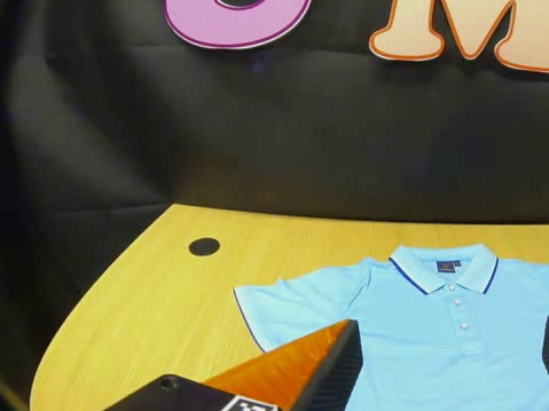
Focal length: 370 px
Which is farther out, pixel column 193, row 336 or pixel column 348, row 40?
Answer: pixel column 348, row 40
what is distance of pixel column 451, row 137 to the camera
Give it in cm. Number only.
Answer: 53
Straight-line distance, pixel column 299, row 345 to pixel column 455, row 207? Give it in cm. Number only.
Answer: 57
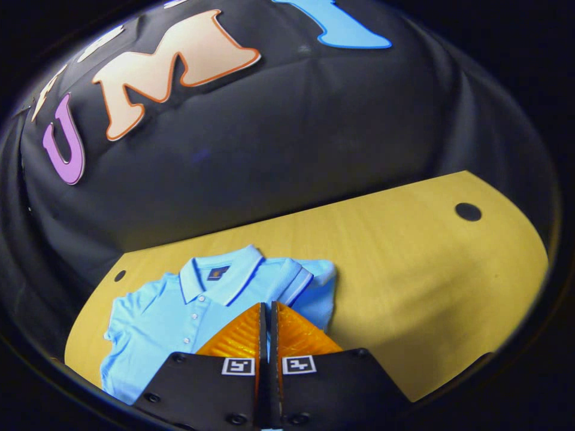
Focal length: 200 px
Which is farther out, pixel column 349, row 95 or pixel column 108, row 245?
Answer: pixel column 108, row 245
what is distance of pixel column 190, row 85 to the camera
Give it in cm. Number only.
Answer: 23
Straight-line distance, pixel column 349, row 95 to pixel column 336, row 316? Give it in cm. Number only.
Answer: 38
